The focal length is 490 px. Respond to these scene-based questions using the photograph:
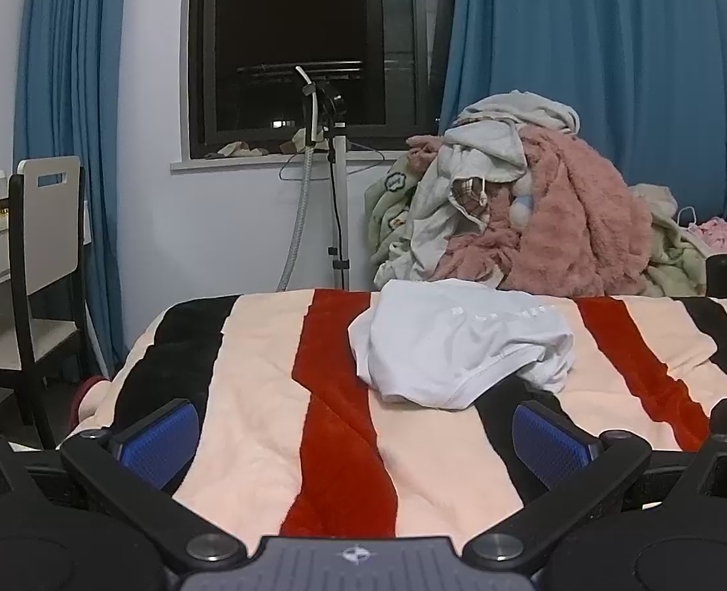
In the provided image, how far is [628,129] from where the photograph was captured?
5.450 feet

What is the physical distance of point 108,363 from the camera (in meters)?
1.818

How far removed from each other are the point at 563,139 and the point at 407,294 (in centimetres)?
94.1

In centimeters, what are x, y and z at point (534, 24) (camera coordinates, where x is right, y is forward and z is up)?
(65.2, 156.1, 102.1)

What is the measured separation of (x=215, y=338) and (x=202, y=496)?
29.4cm

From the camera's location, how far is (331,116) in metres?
1.441

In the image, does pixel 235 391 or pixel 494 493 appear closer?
pixel 494 493

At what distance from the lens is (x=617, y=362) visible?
1.922ft

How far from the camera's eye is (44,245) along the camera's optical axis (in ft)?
3.642

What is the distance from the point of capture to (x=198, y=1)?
1.639m

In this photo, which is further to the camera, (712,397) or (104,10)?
(104,10)

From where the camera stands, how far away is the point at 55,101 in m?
1.520

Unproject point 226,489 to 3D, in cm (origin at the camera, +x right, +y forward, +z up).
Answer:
(-10.8, 35.3, -15.4)

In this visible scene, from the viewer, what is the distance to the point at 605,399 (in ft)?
1.636

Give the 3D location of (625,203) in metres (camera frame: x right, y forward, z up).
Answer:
(0.764, 1.259, 0.263)

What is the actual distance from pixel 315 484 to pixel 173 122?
5.670ft

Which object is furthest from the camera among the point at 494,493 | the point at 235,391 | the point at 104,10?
the point at 104,10

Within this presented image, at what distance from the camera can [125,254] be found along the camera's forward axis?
1.840 metres

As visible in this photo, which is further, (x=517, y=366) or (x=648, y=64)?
(x=648, y=64)

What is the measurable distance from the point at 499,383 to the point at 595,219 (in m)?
0.876

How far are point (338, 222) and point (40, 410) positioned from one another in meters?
1.057

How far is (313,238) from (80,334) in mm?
878

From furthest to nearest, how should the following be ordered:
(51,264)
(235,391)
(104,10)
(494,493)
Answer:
(104,10) → (51,264) → (235,391) → (494,493)
